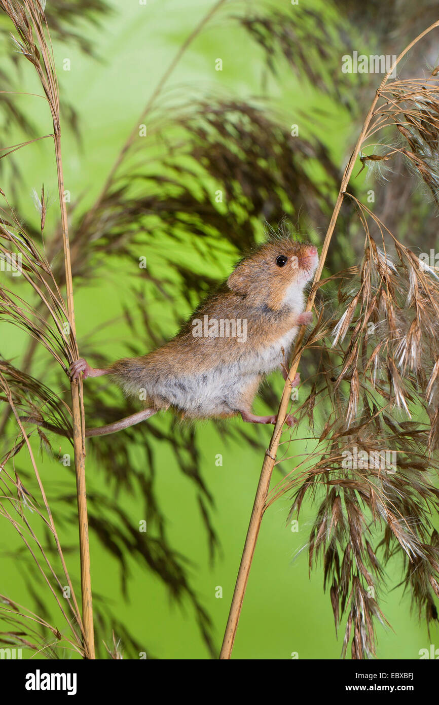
the harvest mouse observed depth - 0.170 metres.
